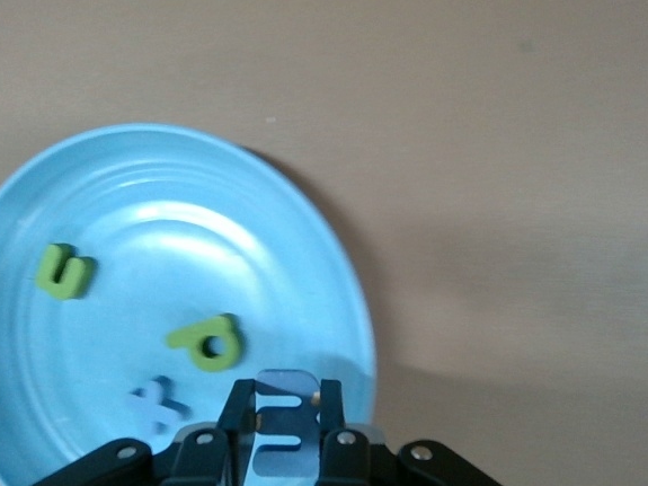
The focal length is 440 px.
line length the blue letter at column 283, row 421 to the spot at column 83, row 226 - 0.14 m
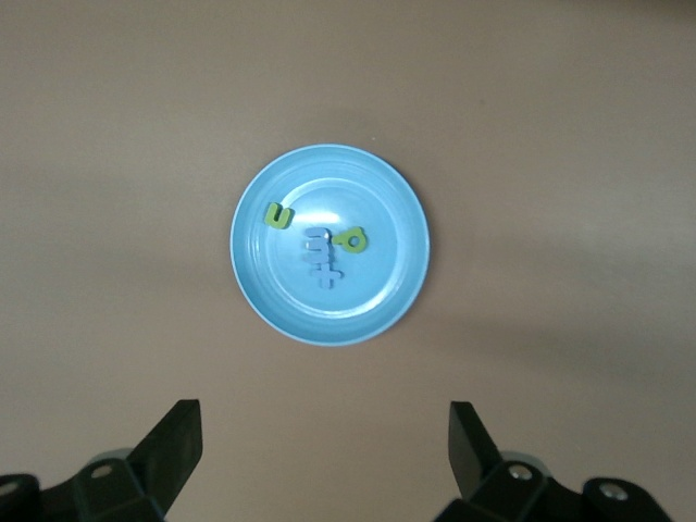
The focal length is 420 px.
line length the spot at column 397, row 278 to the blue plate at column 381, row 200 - 0.08 m
